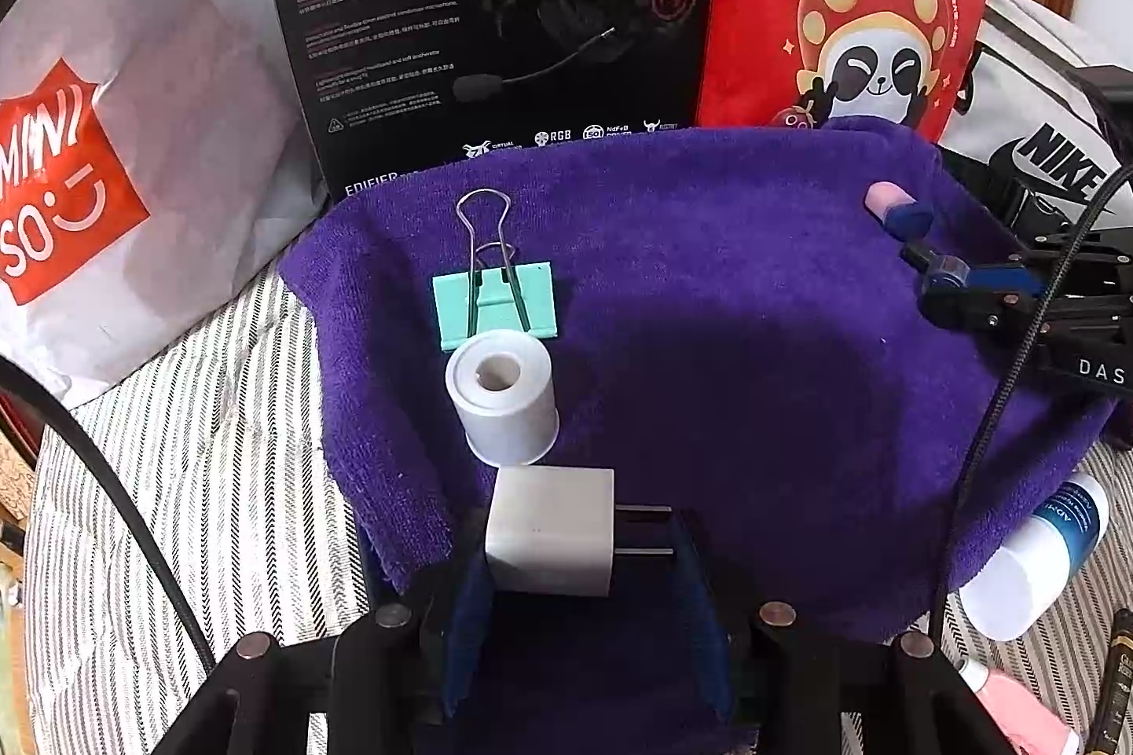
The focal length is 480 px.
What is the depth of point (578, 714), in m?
0.10
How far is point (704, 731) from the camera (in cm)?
9.8
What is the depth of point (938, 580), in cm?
11.6
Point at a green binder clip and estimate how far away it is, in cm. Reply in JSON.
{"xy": [493, 307], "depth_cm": 16.1}
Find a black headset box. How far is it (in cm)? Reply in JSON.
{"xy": [497, 5], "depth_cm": 16.0}
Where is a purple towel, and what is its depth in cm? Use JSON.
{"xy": [747, 366], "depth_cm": 16.4}
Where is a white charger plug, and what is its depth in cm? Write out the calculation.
Position in the image: (548, 531)
Endpoints: (486, 527), (613, 533)
Size in pixels = sqrt((613 - 486)**2 + (533 - 527)**2) = 127 px
True size ~ 2.8 cm
Distance from the camera = focal length * true size / size in pixels = 480 * 2.8 / 127 = 10.6 cm
